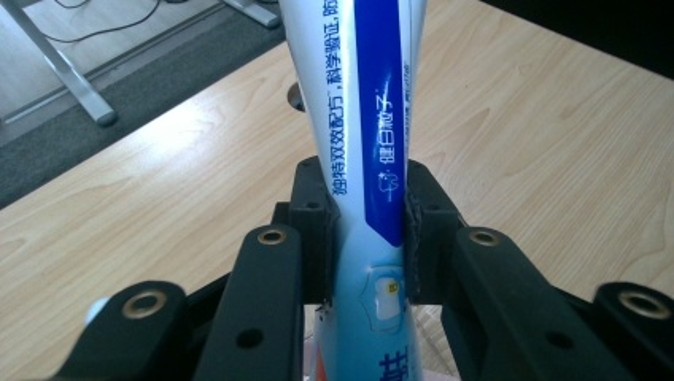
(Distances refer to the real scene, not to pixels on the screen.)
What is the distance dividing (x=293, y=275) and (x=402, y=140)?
0.139ft

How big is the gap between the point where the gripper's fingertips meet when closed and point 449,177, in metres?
0.183

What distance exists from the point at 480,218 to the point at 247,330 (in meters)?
0.236

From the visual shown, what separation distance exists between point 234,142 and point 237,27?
1.326 metres

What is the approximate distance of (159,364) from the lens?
0.168 ft

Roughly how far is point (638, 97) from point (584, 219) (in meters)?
0.157

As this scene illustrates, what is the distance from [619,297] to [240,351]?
65 millimetres

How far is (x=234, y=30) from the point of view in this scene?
1414 millimetres

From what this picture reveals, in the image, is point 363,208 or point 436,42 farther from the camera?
point 436,42

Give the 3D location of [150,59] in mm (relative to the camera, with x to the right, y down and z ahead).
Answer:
(-727, -511, 1332)

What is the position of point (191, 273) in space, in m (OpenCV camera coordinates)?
(-0.101, 0.058, 0.239)

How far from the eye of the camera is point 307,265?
0.083 m

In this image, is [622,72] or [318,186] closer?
[318,186]

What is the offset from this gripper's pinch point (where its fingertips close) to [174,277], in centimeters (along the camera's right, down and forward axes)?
(-12.3, 5.8, 12.7)

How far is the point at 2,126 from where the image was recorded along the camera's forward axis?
3.824 ft

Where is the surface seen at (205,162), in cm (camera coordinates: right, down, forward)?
(-11.1, -2.4, 29.2)

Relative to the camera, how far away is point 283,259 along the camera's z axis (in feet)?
0.225

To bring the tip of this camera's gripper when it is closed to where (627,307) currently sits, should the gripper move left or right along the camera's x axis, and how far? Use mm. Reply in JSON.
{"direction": "right", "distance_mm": 40}

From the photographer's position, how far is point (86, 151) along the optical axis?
3.587 ft

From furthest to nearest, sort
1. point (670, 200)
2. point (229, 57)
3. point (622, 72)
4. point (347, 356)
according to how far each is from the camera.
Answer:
point (229, 57) → point (622, 72) → point (670, 200) → point (347, 356)

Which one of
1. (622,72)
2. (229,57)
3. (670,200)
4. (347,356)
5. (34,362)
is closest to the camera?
(347,356)

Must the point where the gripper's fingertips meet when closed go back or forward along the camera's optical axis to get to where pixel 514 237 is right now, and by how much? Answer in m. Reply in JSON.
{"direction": "forward", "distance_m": 0.135}

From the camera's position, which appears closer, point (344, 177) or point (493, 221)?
point (344, 177)

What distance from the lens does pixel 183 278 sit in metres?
0.237

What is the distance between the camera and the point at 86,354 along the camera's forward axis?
49 millimetres

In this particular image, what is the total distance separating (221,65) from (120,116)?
397 millimetres

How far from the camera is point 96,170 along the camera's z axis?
11.43 inches
